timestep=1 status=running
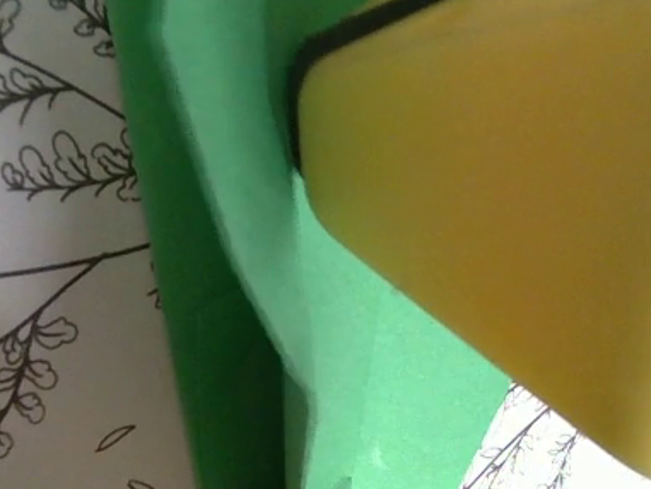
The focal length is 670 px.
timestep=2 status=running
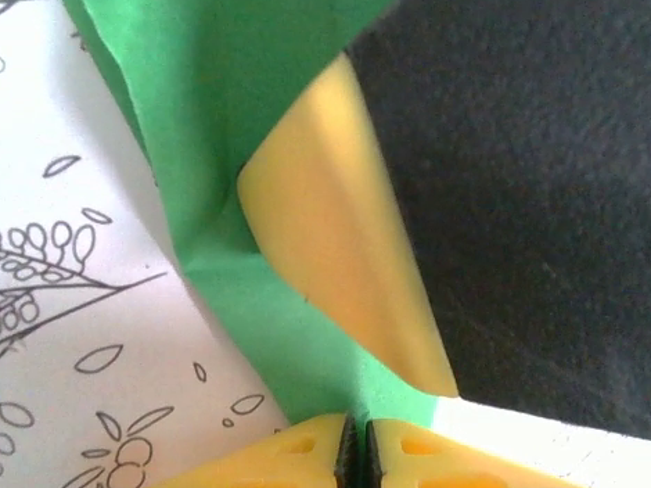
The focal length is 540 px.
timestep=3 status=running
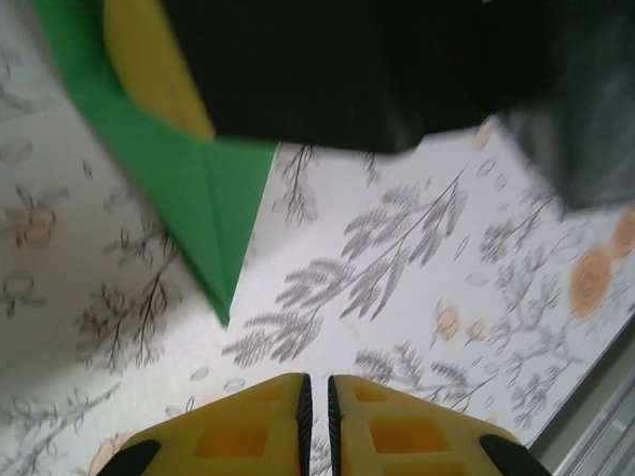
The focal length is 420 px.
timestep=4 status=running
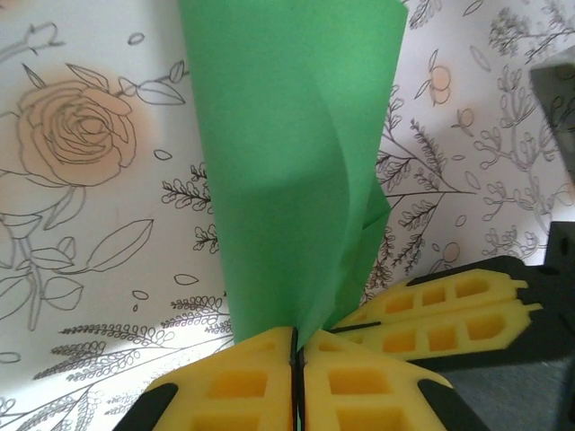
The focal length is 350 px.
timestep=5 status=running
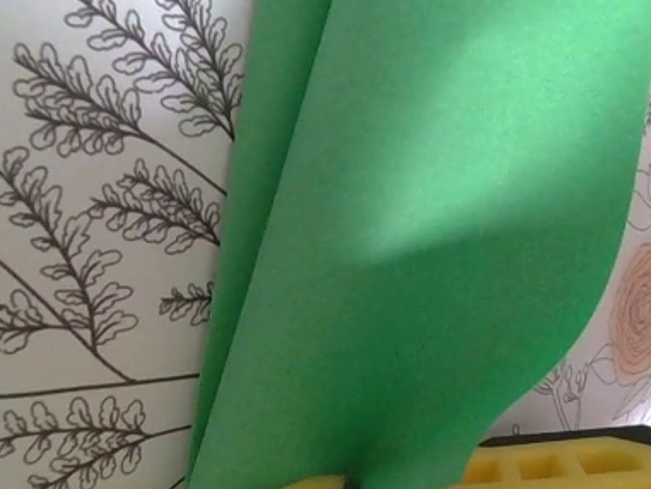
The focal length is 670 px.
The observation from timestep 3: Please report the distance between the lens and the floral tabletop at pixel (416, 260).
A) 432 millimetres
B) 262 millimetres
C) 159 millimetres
C)
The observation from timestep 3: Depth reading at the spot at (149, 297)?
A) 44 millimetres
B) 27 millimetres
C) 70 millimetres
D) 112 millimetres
D)
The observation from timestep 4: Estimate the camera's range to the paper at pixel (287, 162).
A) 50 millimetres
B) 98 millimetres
B)
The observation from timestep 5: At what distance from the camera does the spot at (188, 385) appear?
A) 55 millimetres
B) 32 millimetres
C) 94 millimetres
C)
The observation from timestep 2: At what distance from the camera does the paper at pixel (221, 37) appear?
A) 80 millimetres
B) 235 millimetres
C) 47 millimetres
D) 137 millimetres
A)
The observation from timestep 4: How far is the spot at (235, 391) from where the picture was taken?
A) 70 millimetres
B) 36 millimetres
A)
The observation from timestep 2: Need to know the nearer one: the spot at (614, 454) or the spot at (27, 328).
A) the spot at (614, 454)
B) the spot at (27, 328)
B)
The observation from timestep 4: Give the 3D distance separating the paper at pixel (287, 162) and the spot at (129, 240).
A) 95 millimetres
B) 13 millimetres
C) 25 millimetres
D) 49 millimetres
D)
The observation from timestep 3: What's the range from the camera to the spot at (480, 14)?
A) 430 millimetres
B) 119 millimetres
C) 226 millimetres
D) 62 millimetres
D)
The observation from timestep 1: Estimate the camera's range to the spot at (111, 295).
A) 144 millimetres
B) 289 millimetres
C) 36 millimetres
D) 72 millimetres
D)
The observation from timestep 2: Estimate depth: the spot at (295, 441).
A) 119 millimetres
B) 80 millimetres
B)
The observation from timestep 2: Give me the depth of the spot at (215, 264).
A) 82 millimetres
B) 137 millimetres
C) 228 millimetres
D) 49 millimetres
A)
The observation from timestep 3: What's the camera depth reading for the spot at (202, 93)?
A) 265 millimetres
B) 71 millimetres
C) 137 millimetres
B)
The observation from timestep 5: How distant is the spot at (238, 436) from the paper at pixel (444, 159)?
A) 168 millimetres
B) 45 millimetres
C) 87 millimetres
B)
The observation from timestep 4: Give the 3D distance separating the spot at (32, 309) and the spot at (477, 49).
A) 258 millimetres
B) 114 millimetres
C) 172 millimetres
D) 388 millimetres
C)
